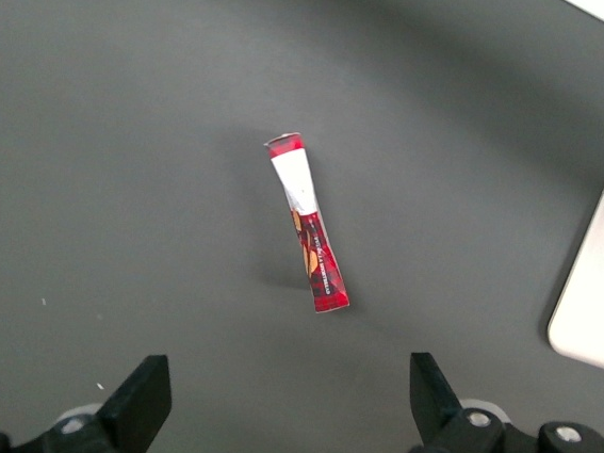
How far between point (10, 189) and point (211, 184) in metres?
0.286

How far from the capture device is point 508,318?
1.931ft

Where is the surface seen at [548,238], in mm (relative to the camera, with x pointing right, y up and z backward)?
(350, -17, -571)

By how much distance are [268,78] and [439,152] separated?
25.4cm

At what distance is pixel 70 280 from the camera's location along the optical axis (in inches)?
24.04

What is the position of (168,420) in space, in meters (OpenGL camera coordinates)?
(-0.202, -0.295, -0.634)

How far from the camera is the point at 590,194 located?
560 mm

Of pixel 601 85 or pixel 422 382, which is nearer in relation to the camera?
pixel 422 382

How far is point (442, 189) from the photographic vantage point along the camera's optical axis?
0.569m

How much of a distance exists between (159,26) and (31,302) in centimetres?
43.5

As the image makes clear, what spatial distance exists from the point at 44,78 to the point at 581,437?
0.683 m

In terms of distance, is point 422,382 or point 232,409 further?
point 232,409

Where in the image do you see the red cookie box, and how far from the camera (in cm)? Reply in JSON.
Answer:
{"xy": [309, 225], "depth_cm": 47.7}

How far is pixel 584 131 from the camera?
0.549 m

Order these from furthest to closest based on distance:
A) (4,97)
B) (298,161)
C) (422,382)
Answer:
(4,97)
(298,161)
(422,382)

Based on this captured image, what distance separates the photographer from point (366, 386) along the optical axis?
0.613 m

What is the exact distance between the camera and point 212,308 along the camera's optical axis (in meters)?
0.607

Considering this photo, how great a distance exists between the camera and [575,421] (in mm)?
606
